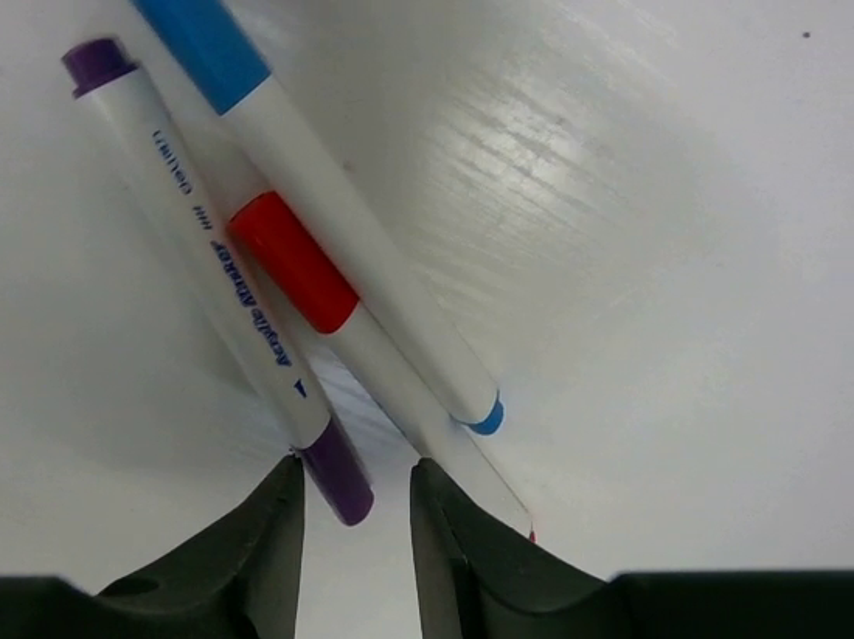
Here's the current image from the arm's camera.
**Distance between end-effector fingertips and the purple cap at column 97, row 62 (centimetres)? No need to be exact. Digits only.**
10

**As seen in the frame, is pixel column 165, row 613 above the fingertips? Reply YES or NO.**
NO.

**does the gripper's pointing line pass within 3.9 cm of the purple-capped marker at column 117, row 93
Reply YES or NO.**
NO.

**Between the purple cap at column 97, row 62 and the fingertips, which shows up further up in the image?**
The purple cap at column 97, row 62.

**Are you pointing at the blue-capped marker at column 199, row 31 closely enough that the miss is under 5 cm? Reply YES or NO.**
NO.

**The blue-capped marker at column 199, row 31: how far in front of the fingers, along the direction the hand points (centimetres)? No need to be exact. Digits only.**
3

